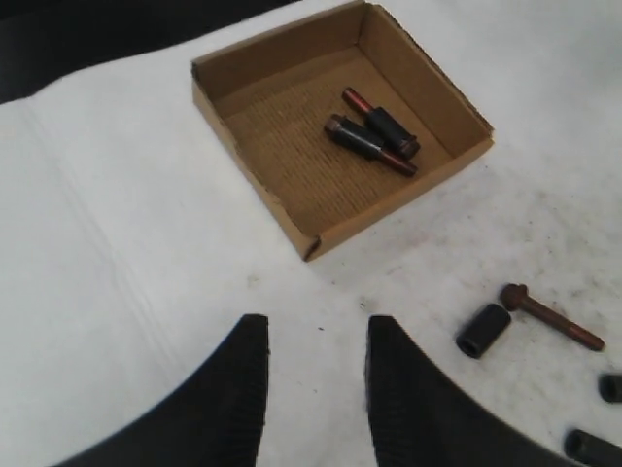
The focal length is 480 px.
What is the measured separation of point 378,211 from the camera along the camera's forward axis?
29.3cm

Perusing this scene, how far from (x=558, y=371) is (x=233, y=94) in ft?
0.952

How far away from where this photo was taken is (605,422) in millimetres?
299

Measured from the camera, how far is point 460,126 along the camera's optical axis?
0.353 m

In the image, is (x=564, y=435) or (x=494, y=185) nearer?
(x=564, y=435)

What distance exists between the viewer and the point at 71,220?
0.294m

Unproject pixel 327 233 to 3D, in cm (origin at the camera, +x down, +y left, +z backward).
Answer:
(1.2, -0.9, -27.7)

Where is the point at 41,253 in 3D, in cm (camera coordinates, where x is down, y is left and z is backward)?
(2.4, 15.8, -28.3)

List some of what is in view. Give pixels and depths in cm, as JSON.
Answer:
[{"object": "sleeve", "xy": [483, 330], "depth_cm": 29.6}, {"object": "box", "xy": [293, 157], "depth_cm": 34.3}]

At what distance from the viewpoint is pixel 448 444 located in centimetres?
6.7

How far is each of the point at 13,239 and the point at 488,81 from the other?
37.4cm

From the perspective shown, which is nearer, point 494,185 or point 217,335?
point 217,335

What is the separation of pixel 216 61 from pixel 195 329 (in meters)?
0.174

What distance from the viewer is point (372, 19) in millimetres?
379

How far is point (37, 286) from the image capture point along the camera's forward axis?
27.4 cm

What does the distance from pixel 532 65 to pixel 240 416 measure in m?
0.442

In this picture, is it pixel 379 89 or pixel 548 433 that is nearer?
pixel 548 433

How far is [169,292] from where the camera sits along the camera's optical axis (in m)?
0.286
